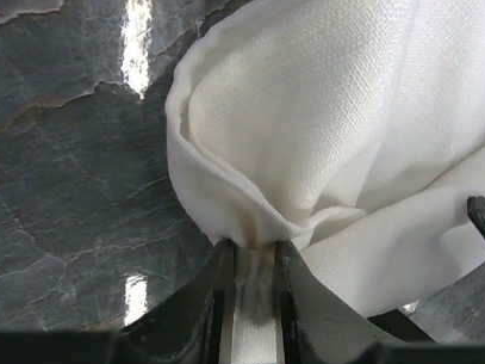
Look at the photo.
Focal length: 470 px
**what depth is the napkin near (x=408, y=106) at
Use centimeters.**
16.9

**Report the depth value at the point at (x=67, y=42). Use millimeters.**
107

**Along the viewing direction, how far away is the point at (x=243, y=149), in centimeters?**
13.9

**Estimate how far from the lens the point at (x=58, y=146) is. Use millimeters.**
116

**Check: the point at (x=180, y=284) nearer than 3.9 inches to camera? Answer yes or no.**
No.

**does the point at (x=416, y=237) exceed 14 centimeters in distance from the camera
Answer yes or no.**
Yes.

